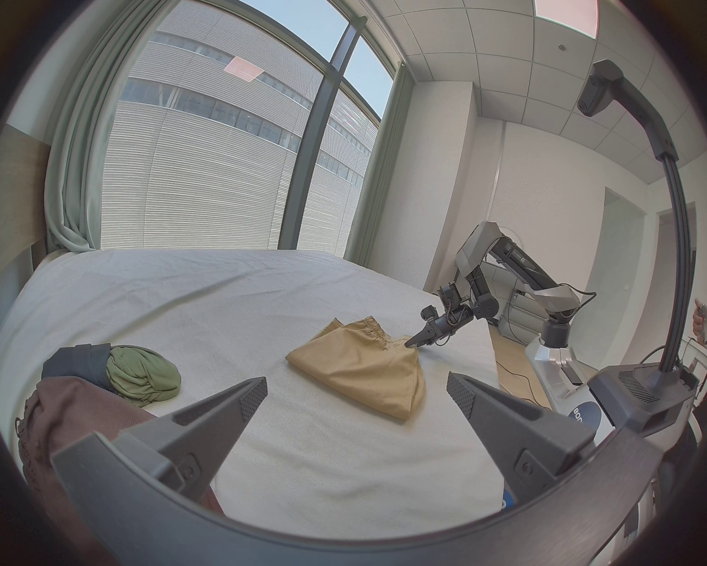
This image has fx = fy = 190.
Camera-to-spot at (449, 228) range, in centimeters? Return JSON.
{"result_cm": 222}
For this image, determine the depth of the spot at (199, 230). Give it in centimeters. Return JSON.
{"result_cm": 98}
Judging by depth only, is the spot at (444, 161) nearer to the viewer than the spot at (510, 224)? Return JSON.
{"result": true}
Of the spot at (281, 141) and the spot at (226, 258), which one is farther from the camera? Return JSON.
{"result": "spot at (281, 141)"}
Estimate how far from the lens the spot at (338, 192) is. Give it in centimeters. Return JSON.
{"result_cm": 182}
